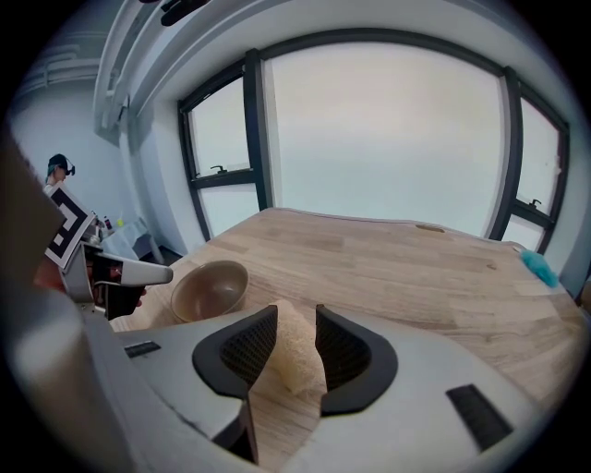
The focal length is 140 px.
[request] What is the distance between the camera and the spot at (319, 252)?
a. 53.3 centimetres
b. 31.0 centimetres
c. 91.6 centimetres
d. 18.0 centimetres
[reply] b.
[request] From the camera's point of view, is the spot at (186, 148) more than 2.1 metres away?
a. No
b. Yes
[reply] a.
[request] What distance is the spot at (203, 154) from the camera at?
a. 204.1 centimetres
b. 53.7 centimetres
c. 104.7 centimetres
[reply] c.
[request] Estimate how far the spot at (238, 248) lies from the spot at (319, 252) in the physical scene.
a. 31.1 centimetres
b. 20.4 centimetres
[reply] b.
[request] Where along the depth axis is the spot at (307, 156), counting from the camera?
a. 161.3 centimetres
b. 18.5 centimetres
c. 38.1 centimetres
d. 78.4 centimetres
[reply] d.
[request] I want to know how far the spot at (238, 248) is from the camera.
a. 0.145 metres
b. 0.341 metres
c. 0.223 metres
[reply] b.
